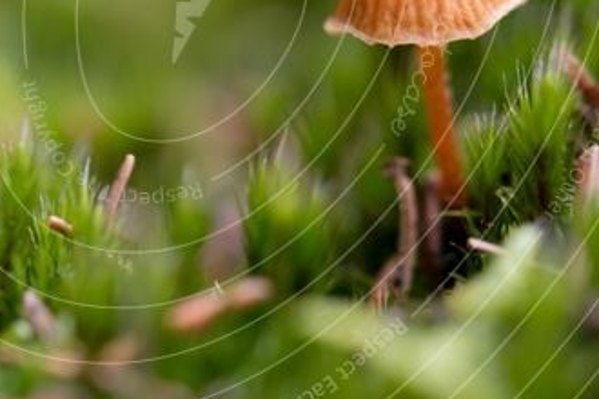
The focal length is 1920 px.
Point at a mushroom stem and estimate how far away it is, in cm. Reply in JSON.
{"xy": [441, 124], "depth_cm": 12.5}
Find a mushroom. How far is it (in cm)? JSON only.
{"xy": [429, 4], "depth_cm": 12.2}
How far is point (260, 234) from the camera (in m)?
0.123
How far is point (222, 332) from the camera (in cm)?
11.9
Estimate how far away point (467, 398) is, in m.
0.112
